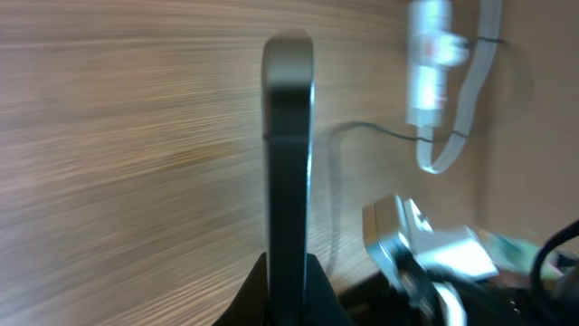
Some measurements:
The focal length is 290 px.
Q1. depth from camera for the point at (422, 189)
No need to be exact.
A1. It's about 59 cm away.

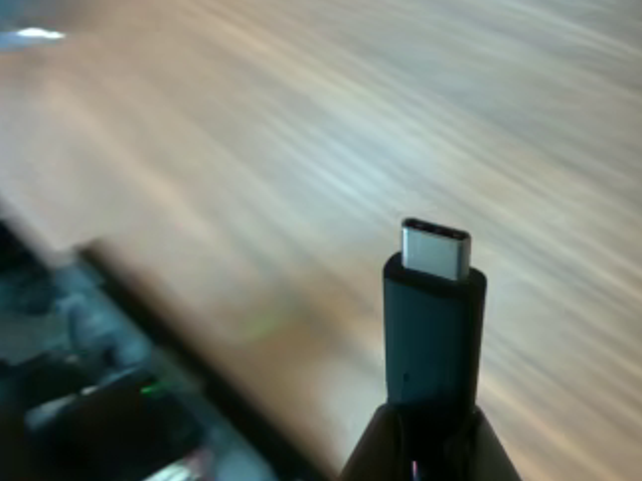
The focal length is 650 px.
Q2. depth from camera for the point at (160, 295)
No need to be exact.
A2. It's about 44 cm away.

